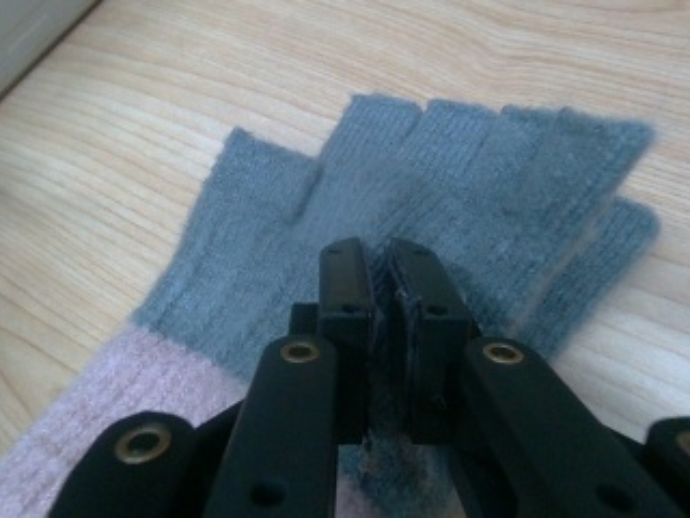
[INFO] the surface at (x=160, y=162) rearward offset from the top glove at (x=475, y=162): 0.06 m
[INFO] depth at the surface at (x=126, y=24): 0.21 m
[INFO] the surface at (x=410, y=111) z distance from camera: 0.14 m
[INFO] the surface at (x=428, y=421) distance to camera: 0.08 m
[INFO] estimated depth of the surface at (x=600, y=402): 0.12 m
[INFO] the surface at (x=167, y=361) to the top glove at (x=475, y=162) dist: 0.09 m
[INFO] the surface at (x=167, y=361) camera depth: 0.11 m
